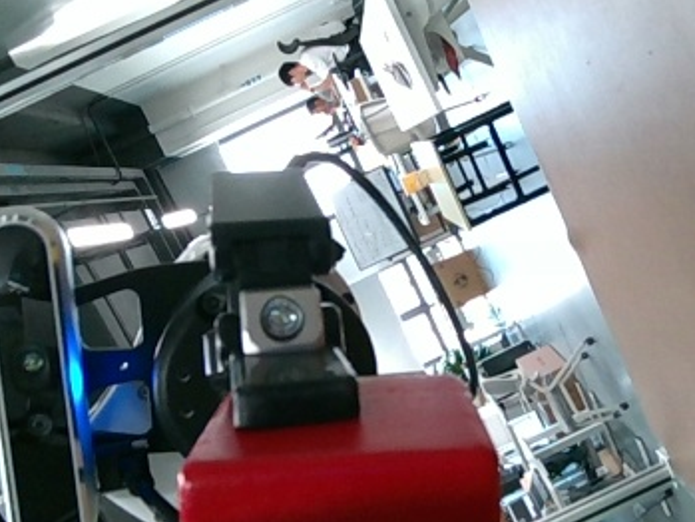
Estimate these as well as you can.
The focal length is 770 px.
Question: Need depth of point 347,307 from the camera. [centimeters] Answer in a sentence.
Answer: Point 347,307 appears at a camera distance of 24.6 centimeters.

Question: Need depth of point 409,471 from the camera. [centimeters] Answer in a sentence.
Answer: Point 409,471 appears at a camera distance of 12.4 centimeters.

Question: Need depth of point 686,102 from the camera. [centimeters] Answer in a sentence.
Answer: Point 686,102 appears at a camera distance of 71.3 centimeters.

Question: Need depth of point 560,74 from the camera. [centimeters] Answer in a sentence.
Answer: Point 560,74 appears at a camera distance of 104.7 centimeters.

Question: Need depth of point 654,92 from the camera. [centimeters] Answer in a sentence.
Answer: Point 654,92 appears at a camera distance of 77.5 centimeters.

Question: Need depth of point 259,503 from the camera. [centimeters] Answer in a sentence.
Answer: Point 259,503 appears at a camera distance of 12.4 centimeters.

